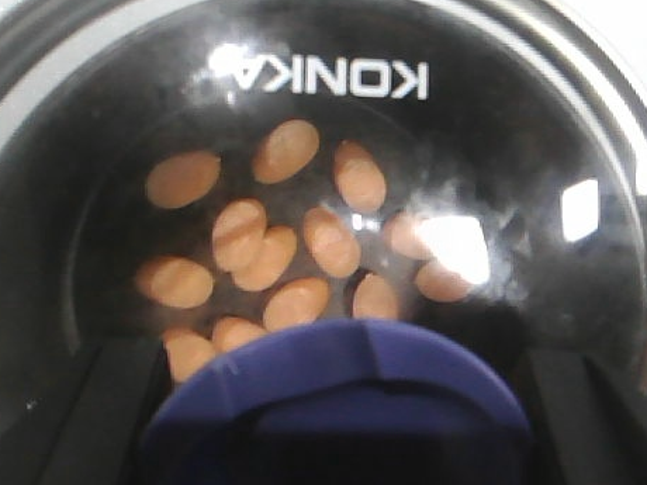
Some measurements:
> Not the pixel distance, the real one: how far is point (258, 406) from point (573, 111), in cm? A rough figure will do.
18
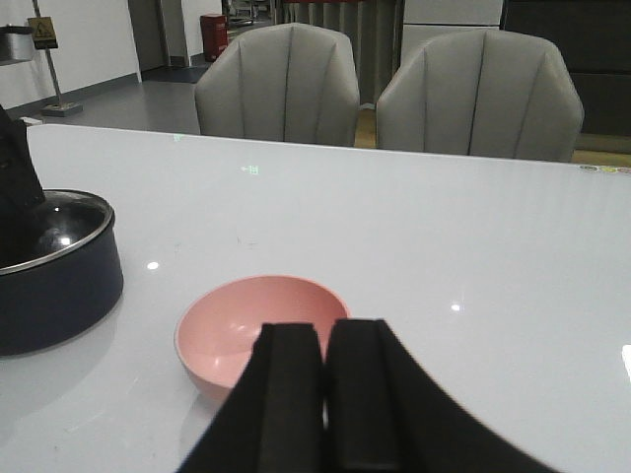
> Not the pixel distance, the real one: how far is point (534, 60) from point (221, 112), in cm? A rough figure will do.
80
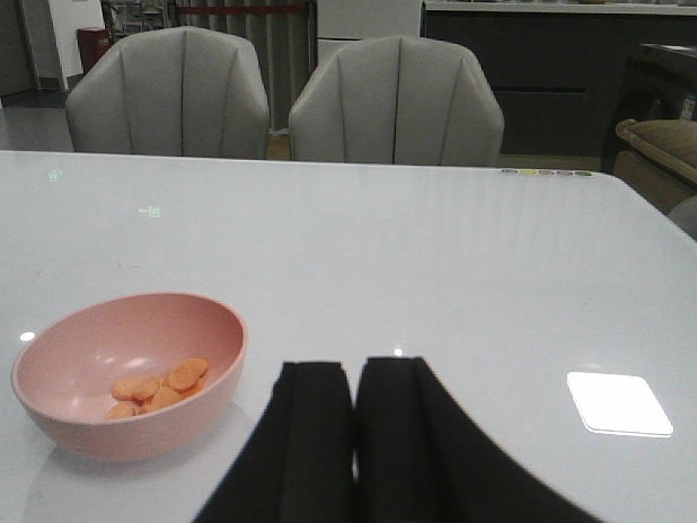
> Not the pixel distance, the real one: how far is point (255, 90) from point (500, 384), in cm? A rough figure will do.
100
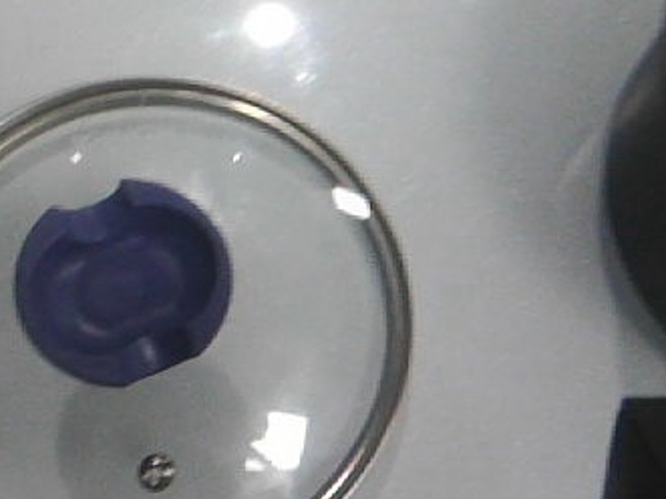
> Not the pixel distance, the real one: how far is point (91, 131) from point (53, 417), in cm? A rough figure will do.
10
